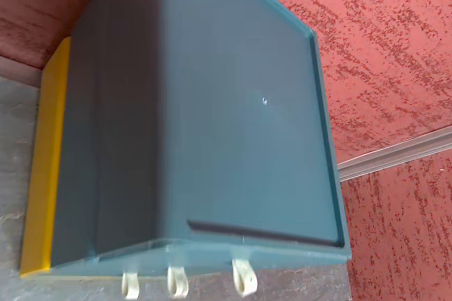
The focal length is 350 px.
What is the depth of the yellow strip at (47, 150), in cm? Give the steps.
Actual size ≈ 19.8 cm
Edge pixels: (35, 273), (58, 47)
Size in pixels = √((58 − 35)² + (273 − 47)²) = 227 px
Depth = focal length × actual size / size in pixels = 350 × 19.8 / 227 = 30.5 cm
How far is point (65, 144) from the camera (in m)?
0.283
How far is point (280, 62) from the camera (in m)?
0.285
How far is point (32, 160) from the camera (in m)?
0.353
